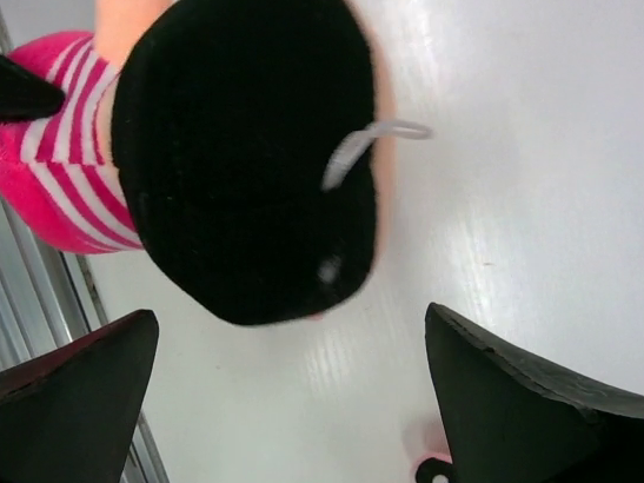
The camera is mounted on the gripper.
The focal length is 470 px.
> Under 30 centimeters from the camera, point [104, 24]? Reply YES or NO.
YES
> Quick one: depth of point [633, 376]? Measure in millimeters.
299 millimeters
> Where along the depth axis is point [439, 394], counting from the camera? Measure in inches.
5.3 inches
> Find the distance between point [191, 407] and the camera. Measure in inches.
14.3 inches
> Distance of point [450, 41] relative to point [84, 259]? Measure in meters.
0.305 meters
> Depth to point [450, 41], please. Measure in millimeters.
283 millimeters
